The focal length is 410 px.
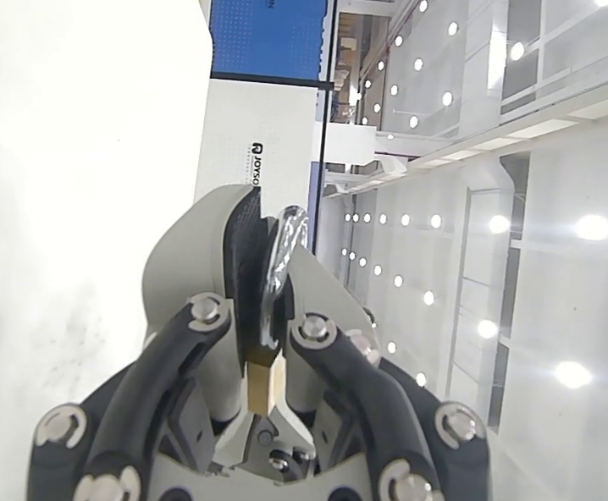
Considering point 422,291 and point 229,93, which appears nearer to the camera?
point 229,93

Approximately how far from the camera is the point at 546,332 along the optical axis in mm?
4623

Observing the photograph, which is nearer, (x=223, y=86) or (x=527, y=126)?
(x=223, y=86)

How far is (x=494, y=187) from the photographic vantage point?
5.263 m

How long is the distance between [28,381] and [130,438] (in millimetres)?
240

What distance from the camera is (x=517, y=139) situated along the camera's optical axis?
485.8 cm

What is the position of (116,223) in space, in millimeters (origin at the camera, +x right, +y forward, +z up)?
(-174, 362, 25)

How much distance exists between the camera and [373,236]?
7.297 meters

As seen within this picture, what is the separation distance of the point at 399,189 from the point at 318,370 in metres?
6.957

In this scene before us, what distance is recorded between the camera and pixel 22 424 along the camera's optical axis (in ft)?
0.810

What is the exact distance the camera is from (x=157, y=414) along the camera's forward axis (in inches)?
2.86

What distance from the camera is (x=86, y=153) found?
28.3 centimetres

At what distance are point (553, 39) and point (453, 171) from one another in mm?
1990

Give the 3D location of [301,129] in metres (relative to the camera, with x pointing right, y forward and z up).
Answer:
(-0.015, 3.126, 0.949)

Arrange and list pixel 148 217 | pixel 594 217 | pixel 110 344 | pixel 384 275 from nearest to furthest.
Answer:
pixel 110 344
pixel 148 217
pixel 594 217
pixel 384 275

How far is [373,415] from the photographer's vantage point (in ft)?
0.250

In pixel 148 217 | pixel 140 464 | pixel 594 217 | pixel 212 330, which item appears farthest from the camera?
pixel 594 217

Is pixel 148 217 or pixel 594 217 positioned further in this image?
pixel 594 217

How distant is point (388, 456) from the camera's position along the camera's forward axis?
0.225 ft

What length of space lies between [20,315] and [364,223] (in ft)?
23.601

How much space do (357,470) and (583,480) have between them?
541.9cm

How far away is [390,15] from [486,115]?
2245mm

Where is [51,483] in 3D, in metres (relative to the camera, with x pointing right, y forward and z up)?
(-0.042, 0.064, -0.039)
